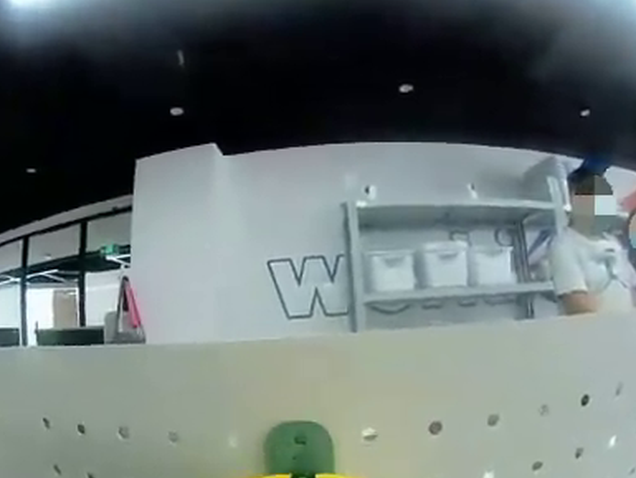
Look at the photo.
I'm checking: the point at (114,381) further than 19 cm from the camera? (Y/N)
N

Give me the depth of the point at (517,161). Give it in centimetres. Digits only.
280

What's the range from the camera to the point at (341,154), in centimetres? Digits only.
288

What's the depth to the point at (450,348), in centimetres? Digits only.
12

What's the z-distance of the point at (215,205) from the camera, in centimetres? Digits only.
265

